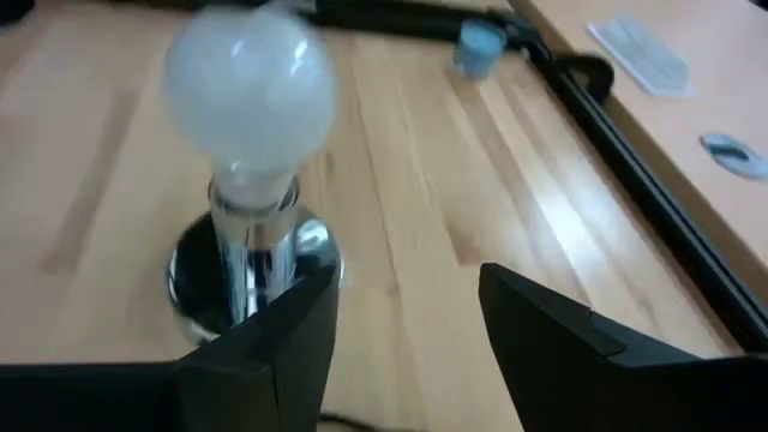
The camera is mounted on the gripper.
Operator: To centre the lightbulb at (249, 89), which direction would be productive to pan, left or right?
Robot: left
Operator: Where should a robot be, right or left of the lightbulb at (249, 89), to pull it away from the side edge of the picture it's nearest?
Robot: right
Operator: Would the horizontal pixel coordinate of the centre be smaller than that of the socket at (253, 257)?
Robot: no
